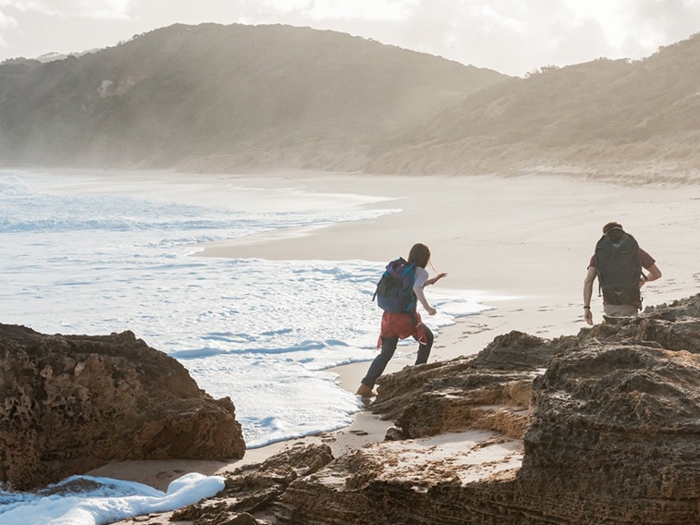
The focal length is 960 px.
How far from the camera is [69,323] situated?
10.6 metres

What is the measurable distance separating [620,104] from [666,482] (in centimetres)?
4330

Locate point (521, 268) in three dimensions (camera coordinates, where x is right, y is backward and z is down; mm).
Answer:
(2489, -13912, 86)

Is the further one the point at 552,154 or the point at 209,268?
the point at 552,154

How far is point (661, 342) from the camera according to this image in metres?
4.85

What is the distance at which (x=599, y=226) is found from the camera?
18775mm

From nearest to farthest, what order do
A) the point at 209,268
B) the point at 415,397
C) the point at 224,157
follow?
1. the point at 415,397
2. the point at 209,268
3. the point at 224,157

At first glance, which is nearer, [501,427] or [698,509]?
[698,509]

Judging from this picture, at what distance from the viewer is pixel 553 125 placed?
43.0 m

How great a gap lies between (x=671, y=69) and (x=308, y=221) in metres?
29.7

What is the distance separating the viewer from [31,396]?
5.26m

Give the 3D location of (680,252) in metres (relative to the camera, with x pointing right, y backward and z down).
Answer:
(4.82, -14.09, -0.14)

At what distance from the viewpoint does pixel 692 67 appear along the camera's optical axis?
45.7 metres

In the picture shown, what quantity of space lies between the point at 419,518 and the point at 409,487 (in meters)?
0.13

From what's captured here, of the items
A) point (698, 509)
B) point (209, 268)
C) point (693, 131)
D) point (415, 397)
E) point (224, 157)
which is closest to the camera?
point (698, 509)

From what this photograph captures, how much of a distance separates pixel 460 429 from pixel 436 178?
3458 cm

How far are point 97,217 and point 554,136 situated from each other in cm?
2151

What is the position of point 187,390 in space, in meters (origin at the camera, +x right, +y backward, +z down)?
(-1.01, -5.92, 0.79)

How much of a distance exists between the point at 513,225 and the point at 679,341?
15.4 m

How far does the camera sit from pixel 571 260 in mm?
14366

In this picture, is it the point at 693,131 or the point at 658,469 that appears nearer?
the point at 658,469

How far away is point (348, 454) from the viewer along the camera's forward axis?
4666 millimetres

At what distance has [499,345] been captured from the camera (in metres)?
6.17
